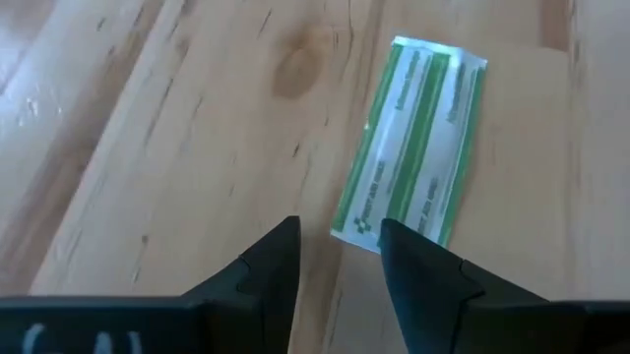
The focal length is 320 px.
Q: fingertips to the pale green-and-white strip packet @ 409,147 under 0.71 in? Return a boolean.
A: False
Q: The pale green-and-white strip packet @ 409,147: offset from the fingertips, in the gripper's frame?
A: 1.0 in right, 1.0 in up, 0.9 in forward
